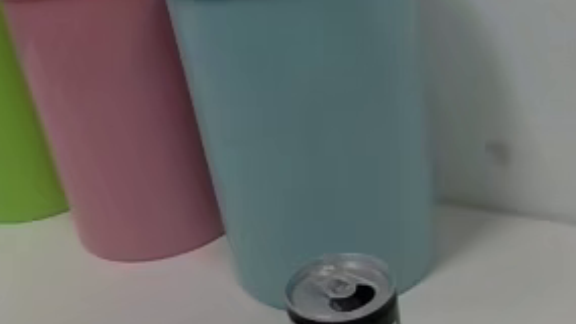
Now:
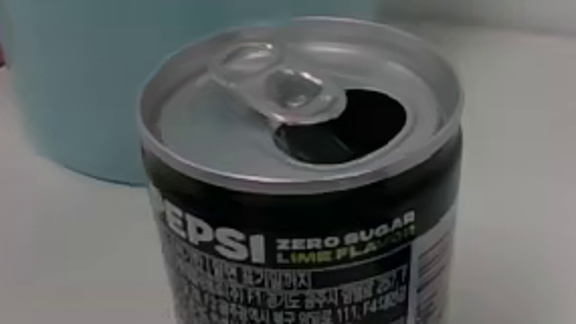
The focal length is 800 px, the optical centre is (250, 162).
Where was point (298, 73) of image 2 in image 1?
[340, 278]
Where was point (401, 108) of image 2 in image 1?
[374, 289]
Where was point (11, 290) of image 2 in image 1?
out of view
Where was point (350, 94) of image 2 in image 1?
[357, 286]
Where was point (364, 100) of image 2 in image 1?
[362, 287]
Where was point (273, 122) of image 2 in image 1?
[330, 297]
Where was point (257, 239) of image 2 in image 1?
out of view
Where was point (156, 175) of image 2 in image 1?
[290, 313]
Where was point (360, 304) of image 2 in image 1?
out of view
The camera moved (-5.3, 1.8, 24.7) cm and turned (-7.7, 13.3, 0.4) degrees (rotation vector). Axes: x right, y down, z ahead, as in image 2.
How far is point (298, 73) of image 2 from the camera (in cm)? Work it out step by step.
Match in image 1: (340, 278)
Lens distortion: small
With the camera's turn undone = (340, 278) rotated by (7.7, -13.3, -0.4) degrees = (154, 169)
Parallax in x = 154 - 298 = -144 px
Pixels from centre = 154 - 250 = -96 px
Depth = (focal length × move right - pixels from centre × move ahead) / parallax = (800 × (-5.3) - (-96) × 24.7) / (-144) = (-4240 - (-2371.2)) / (-144) = -1868.8 / (-144) = 13.0 cm
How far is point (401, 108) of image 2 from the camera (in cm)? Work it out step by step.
Match in image 1: (374, 289)
Lens distortion: small
With the camera's turn undone = (374, 289) rotated by (7.7, -13.3, -0.4) degrees = (187, 179)
Parallax in x = 187 - 401 = -214 px
Pixels from centre = 187 - 250 = -63 px
Depth = (focal length × move right - pixels from centre × move ahead) / parallax = (800 × (-5.3) - (-63) × 24.7) / (-214) = (-4240 - (-1556.1)) / (-214) = -2683.9 / (-214) = 12.5 cm
